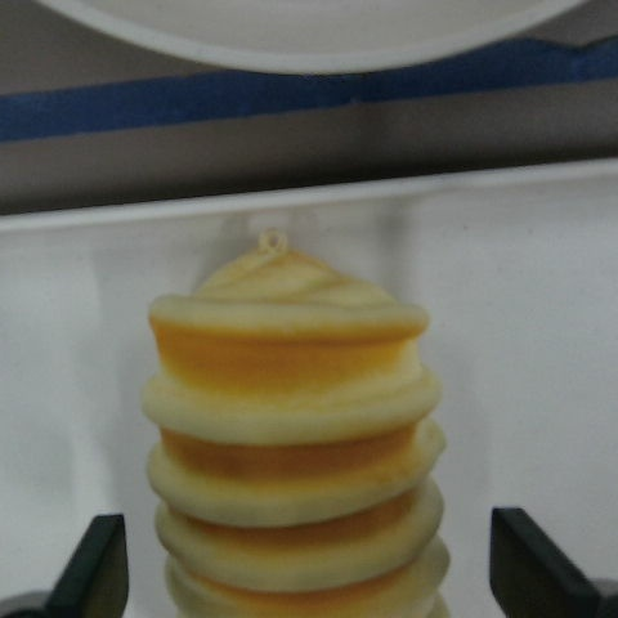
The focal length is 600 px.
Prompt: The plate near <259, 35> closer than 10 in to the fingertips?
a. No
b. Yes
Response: b.

